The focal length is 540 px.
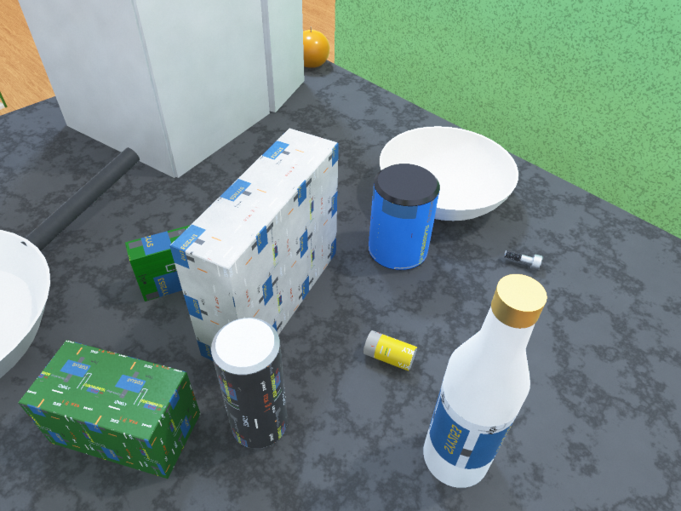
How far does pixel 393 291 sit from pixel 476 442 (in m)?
0.245

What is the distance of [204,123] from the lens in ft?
2.543

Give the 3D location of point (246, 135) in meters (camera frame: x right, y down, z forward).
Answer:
(-0.147, -0.188, 0.852)

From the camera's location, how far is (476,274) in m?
0.657

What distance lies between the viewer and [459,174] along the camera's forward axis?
784 millimetres

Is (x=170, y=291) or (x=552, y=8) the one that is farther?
(x=552, y=8)

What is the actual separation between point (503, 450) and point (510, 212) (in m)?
0.345

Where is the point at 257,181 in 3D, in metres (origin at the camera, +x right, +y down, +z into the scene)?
(-0.078, -0.069, 0.511)

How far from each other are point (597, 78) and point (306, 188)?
0.664 meters

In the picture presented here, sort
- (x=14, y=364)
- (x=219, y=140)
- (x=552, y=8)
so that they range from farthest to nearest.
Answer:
1. (x=552, y=8)
2. (x=219, y=140)
3. (x=14, y=364)

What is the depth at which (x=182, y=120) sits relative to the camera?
2.412ft

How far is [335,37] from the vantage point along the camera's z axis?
1334mm

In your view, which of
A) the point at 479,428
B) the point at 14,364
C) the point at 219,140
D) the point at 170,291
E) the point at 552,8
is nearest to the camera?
the point at 479,428

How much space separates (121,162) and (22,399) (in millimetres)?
334

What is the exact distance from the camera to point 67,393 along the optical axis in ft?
1.480

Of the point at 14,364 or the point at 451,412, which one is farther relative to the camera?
the point at 14,364

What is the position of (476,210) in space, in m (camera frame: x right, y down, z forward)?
(0.166, -0.055, 0.663)

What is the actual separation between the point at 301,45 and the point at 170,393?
0.665 metres

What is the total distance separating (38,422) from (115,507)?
3.86 inches

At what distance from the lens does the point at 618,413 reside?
53.3cm

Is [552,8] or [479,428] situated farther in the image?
[552,8]

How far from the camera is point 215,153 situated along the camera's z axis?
32.16 inches

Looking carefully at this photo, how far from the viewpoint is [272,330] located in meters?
0.431
